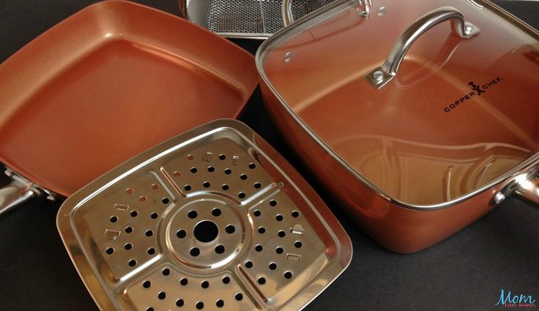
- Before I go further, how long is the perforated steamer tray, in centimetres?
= 26.8
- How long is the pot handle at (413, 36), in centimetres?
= 11.4
